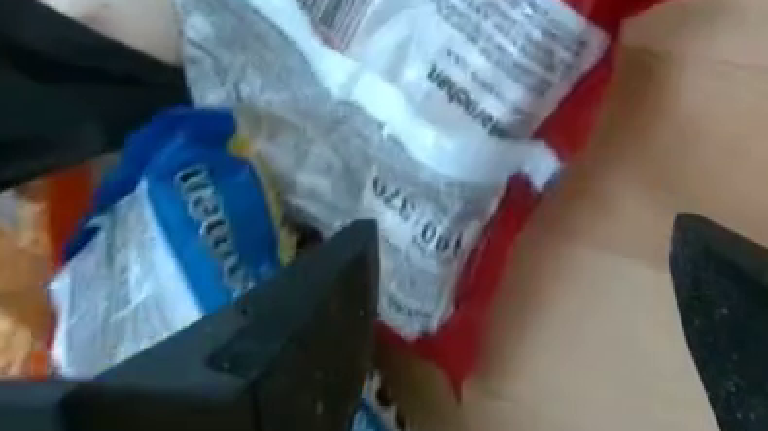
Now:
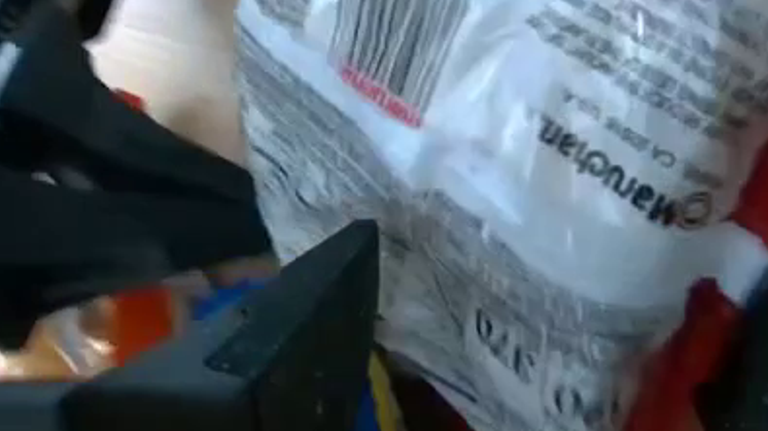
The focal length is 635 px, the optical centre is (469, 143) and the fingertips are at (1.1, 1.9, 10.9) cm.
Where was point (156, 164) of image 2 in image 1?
[88, 58]
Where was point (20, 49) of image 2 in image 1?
out of view
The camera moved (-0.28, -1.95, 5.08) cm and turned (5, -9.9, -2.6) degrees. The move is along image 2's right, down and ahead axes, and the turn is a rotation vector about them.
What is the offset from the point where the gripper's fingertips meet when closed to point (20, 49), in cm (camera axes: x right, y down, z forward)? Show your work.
Same point in image 1: out of view, so can't triangulate
Depth by eye ≈ 15.5 cm
Right of the camera = (x - centre x) · depth / focal length = (20 - 469) · 15.5 / 635 = -11.0 cm
Down from the camera = (y - centre y) · depth / focal length = (49 - 143) · 15.5 / 635 = -2.3 cm
Offset = (right, down, depth) - fingertips = (-11.0, -2.3, 15.5) - (1.1, 1.9, 10.9) = (-12.1, -4.2, 4.6) cm
If I closed now, would that point be between the fingertips? no
